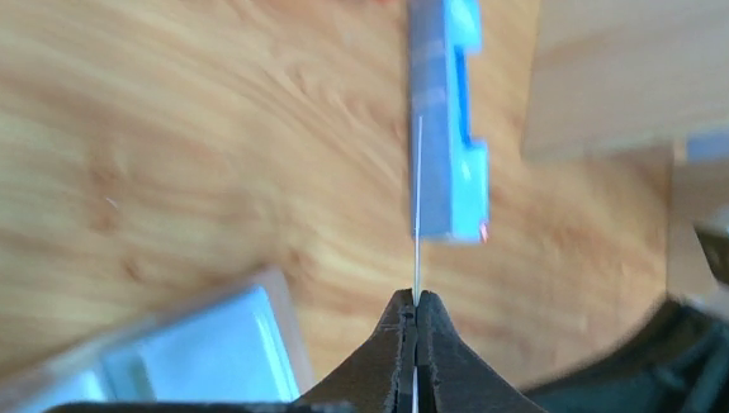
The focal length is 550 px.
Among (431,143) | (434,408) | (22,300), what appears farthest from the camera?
(431,143)

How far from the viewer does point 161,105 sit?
23.7cm

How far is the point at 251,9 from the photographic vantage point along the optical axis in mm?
275

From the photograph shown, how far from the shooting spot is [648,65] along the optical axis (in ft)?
1.292

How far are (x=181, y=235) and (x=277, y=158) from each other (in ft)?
0.203

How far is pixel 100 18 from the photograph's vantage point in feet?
0.739

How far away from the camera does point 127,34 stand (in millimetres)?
232

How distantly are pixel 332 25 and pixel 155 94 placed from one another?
11.5 cm

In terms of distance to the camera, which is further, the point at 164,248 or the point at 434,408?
the point at 164,248

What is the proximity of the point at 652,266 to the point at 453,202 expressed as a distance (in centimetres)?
45.1

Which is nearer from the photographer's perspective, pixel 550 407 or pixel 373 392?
pixel 373 392

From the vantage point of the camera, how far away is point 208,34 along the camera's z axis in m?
0.256

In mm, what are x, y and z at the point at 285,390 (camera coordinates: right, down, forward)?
(-34, 82, 243)

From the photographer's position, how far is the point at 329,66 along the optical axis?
1.002 feet

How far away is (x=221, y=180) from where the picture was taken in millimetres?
251

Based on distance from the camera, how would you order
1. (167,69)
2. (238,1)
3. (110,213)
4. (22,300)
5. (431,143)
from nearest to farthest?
(22,300) < (110,213) < (167,69) < (238,1) < (431,143)

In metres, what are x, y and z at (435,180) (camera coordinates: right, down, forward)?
(0.043, -0.015, 0.326)

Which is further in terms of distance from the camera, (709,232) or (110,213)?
(709,232)

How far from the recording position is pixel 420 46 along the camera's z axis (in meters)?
0.347

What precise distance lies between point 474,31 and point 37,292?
27.8 cm

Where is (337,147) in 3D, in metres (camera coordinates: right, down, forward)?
(-0.014, -0.032, 0.303)

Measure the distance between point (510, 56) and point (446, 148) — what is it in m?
0.170

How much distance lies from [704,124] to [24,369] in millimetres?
389
